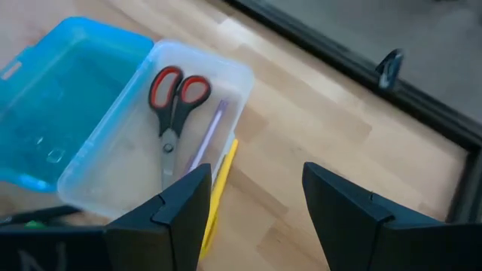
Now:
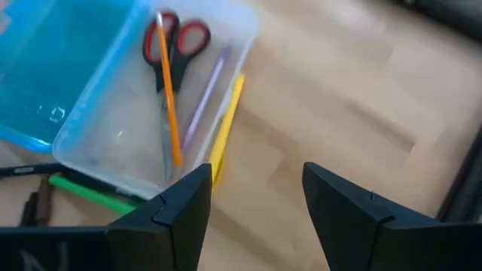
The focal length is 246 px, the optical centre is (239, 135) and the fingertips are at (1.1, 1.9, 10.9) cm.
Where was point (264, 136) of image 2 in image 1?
[256, 199]
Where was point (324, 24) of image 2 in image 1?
[311, 98]
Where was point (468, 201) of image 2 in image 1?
out of view
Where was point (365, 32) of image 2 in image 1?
[347, 111]
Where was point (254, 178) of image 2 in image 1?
[244, 242]
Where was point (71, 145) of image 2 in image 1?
[75, 183]
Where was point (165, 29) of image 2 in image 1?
[170, 82]
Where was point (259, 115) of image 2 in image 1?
[251, 177]
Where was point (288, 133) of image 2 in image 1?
[278, 198]
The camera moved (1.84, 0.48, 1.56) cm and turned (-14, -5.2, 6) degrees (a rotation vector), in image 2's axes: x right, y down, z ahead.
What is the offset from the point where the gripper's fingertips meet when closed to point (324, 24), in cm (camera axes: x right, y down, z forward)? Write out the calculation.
Match in image 1: (311, 98)
Lens distortion: too large to triangulate
Estimated depth ≈ 29.2 cm
Right of the camera ≈ 10.2 cm
Down from the camera ≈ -13.3 cm
From the fingertips = (right, down, depth) − fingertips = (10.2, -13.3, 29.2) − (1.1, 1.9, 10.9) = (9.1, -15.2, 18.3) cm
Between the fingers? no
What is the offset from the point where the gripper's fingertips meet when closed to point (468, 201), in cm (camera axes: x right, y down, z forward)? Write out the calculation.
Match in image 1: out of view, so can't triangulate
Estimated depth ≈ 22.3 cm
Right of the camera ≈ 21.0 cm
Down from the camera ≈ 6.1 cm
From the fingertips = (right, down, depth) − fingertips = (21.0, 6.1, 22.3) − (1.1, 1.9, 10.9) = (19.9, 4.2, 11.4) cm
Between the fingers? no
